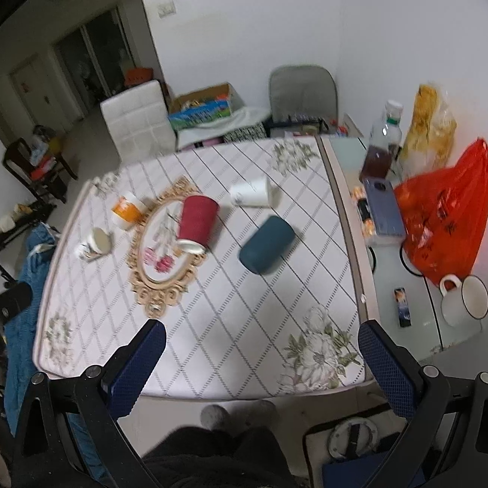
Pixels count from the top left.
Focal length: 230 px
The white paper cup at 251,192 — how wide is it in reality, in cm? roughly 5.7 centimeters
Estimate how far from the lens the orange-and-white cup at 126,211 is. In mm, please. roughly 509 millimeters
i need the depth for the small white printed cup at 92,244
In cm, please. roughly 46.9 centimeters
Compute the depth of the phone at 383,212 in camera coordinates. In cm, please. roughly 44.1 centimeters
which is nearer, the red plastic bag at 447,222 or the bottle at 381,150 the red plastic bag
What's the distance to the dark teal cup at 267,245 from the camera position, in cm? roughly 42.6 centimeters
